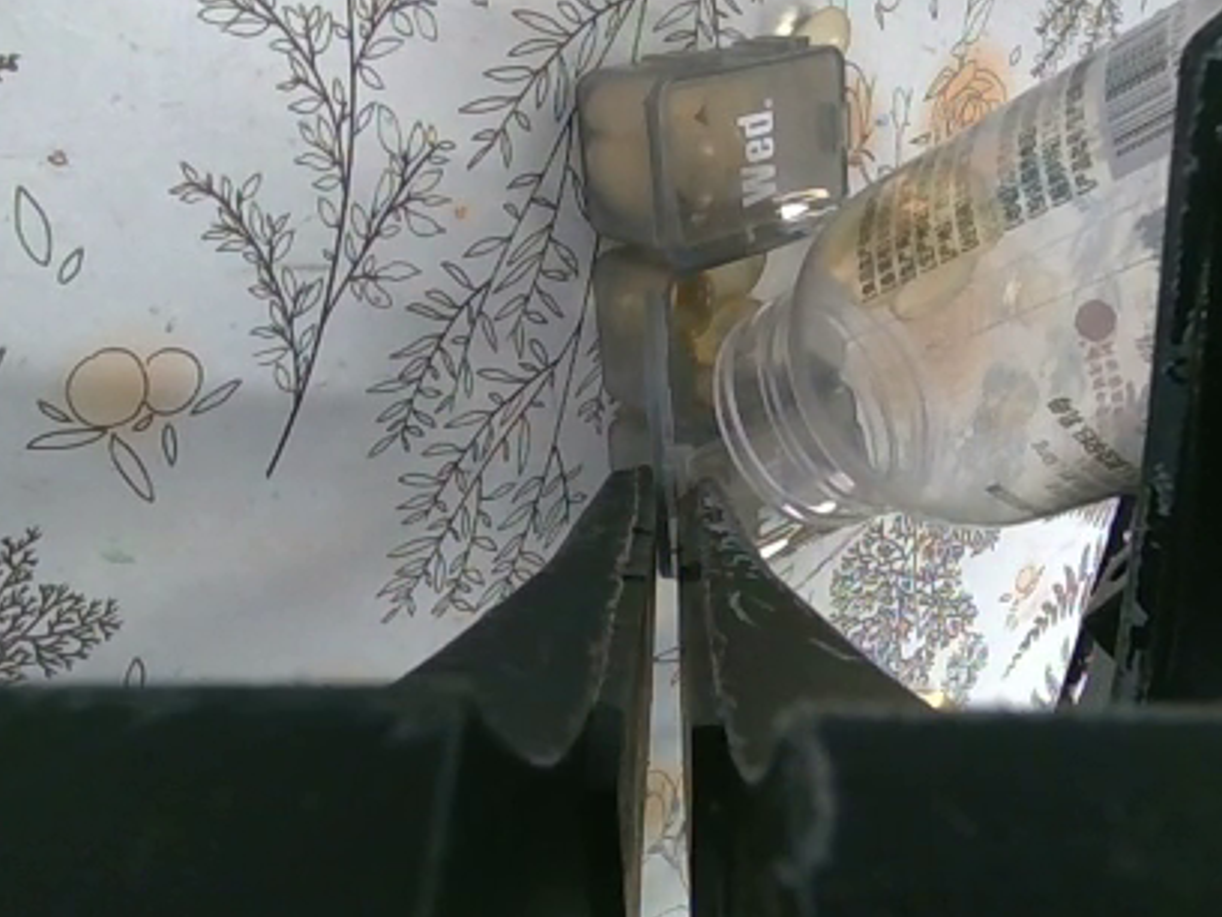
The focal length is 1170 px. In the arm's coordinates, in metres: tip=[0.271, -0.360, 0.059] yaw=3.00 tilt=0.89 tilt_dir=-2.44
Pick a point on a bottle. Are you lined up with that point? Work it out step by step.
Bottle: at (950, 370)
Going straight down, the gripper lands at: (480, 419)
Error right in the image: about 0.020 m
Error up in the image: about 0.021 m
Image right, in the arm's axes = (cos(yaw), sin(yaw)) = (cos(3.00), sin(3.00)) = (-0.990, 0.141)
Image up, in the arm's axes = (-sin(yaw), cos(yaw)) = (-0.141, -0.990)
Move = error right * image right + error up * image up = 0.020 * (-0.990, 0.141) + 0.021 * (-0.141, -0.990) = (-0.023, -0.018) m
New position = tip + move = (0.271, -0.360) + (-0.023, -0.018) = (0.248, -0.378) m
Length of the move = sqrt((-0.023)^2 + (-0.018)^2) = 0.029 m
Lined up (within 0.02 m)? 0.029 >= 0.02, so no
